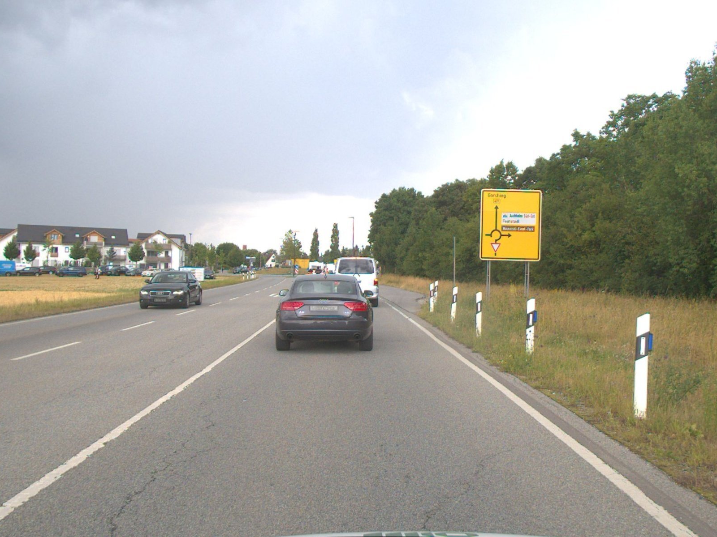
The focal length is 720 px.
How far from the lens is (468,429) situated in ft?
22.3

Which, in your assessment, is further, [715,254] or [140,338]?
[715,254]

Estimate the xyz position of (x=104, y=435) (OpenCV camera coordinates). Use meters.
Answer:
(-2.35, 1.48, 6.80)

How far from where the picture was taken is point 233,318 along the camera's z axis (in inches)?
881

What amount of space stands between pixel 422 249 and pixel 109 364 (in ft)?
216

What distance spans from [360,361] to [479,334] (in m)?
5.19

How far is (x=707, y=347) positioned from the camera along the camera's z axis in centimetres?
1236

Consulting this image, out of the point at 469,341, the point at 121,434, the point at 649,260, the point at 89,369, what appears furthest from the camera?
the point at 649,260

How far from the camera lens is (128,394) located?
8.89m

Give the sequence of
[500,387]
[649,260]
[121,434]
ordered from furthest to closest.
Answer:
[649,260] → [500,387] → [121,434]

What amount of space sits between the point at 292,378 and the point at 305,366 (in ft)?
4.30

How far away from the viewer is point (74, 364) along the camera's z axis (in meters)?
11.8

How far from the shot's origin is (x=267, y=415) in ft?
24.7

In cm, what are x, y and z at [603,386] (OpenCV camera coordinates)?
(317, 145, 926)

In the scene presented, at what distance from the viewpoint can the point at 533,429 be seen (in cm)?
681

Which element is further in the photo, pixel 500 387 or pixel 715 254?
pixel 715 254

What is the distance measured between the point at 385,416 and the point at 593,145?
57.2 m

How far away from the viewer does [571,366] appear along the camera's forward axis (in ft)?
36.6

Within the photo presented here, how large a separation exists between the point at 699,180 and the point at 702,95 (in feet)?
11.1

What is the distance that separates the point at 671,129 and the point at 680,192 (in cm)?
231

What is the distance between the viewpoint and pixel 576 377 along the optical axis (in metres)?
10.0

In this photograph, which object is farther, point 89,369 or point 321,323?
point 321,323

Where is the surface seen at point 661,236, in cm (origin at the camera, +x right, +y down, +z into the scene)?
(1080, -111, 2547)
